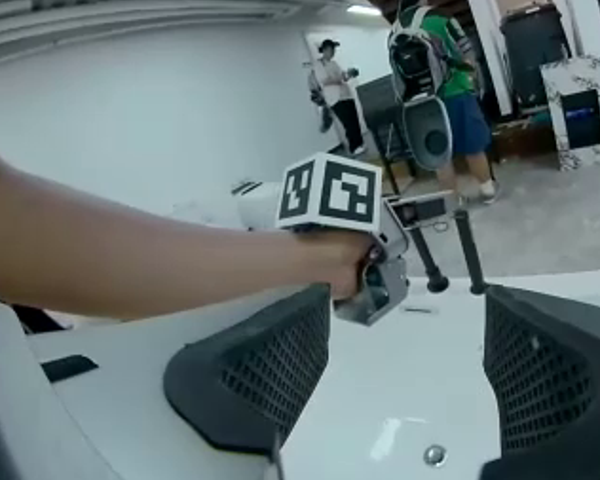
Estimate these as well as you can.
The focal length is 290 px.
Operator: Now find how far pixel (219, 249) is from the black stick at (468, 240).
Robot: Straight line: 19.2in.
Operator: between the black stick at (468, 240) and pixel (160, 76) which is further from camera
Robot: Farther: pixel (160, 76)
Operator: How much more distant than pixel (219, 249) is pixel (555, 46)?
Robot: Looks like 46.6in.
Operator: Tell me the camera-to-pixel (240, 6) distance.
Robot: Roughly 106.1in from the viewpoint.
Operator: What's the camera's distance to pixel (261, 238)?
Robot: Depth: 9.7in.
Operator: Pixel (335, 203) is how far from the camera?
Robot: The camera is 9.6in from pixel (335, 203).
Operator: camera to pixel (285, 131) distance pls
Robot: Depth: 152.3in.
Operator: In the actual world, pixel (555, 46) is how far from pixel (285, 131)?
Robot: About 134.7in apart.
